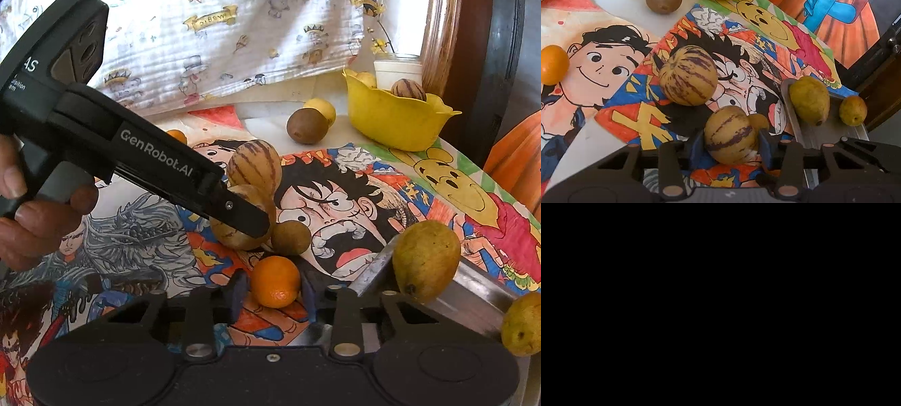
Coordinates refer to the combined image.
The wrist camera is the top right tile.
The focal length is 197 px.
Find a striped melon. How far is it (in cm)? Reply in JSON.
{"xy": [731, 135], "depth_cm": 13.7}
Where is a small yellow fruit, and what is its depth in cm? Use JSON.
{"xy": [852, 110], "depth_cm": 27.7}
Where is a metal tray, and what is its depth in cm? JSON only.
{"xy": [830, 133], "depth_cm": 27.2}
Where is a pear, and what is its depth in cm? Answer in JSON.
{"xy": [810, 99], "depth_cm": 23.3}
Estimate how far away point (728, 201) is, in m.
0.06
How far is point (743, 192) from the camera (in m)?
0.06
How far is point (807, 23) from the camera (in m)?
0.77
